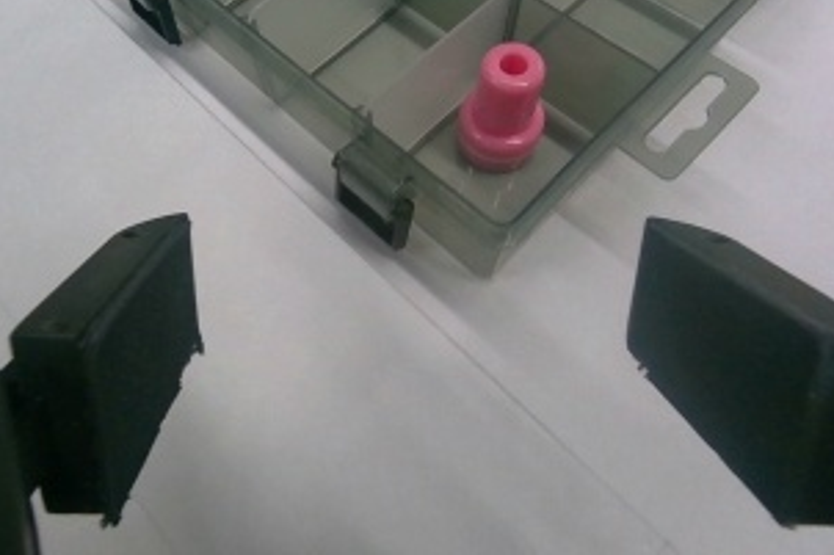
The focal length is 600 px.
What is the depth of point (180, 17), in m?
0.22
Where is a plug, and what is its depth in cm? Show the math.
Location: (498, 111)
Edge pixels: (502, 42), (502, 169)
Size in pixels = 169 - 42 = 127 px
Physical size ≈ 3.9 cm
Depth = focal length × physical size / size in pixels = 600 × 3.9 / 127 = 18.4 cm
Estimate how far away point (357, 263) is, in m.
0.19
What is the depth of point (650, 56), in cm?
20.8
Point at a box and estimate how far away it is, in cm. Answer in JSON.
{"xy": [327, 6], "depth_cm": 19.8}
